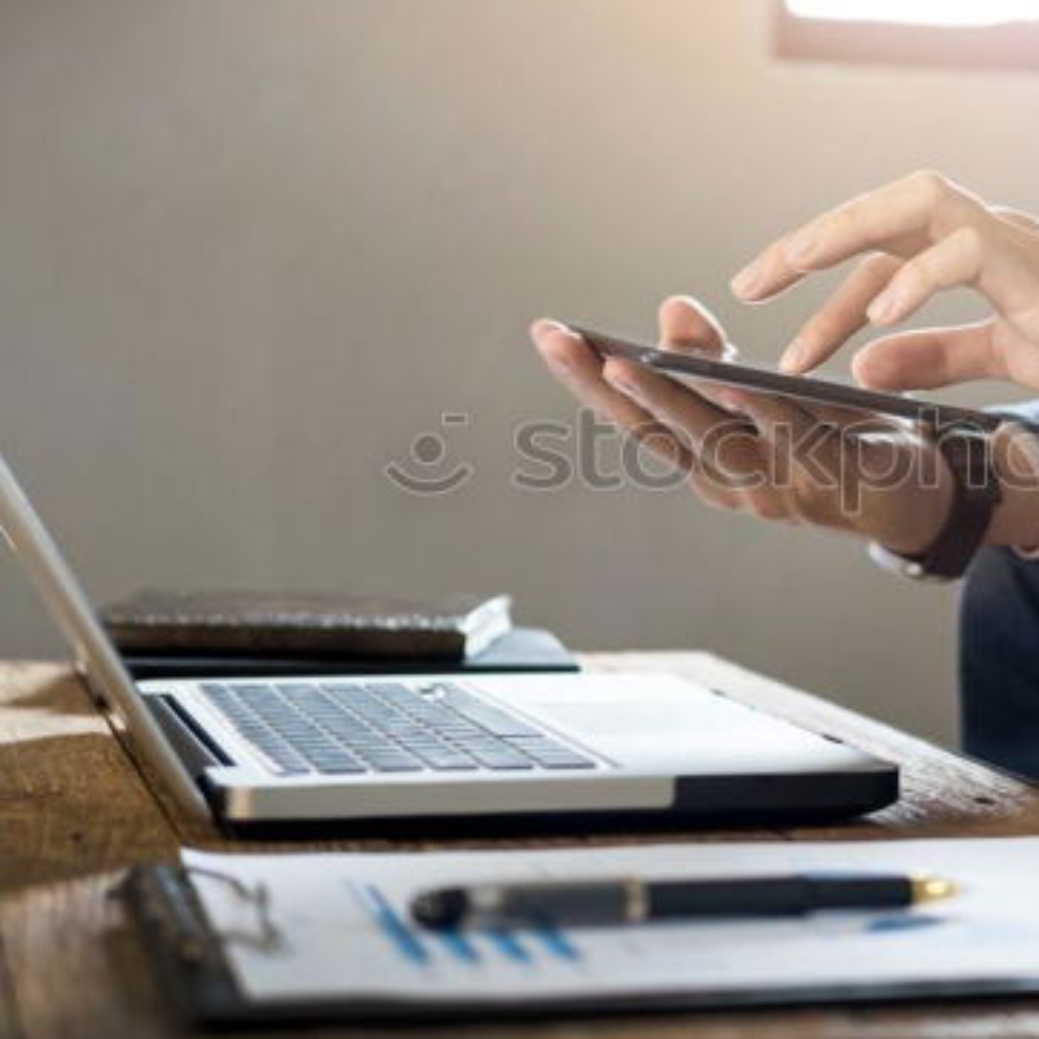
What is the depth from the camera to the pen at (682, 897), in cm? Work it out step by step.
Edges: (409, 910), (955, 890)
True span parallel to the image plane ≈ 14.7 cm
Span in the image = sqrt((955 - 409)^2 + (910 - 890)^2) = 546 px
Focal length ≈ 2180 px
Depth = focal length * true span / span in the image = 2180 * 14.7 / 546 = 58.7 cm
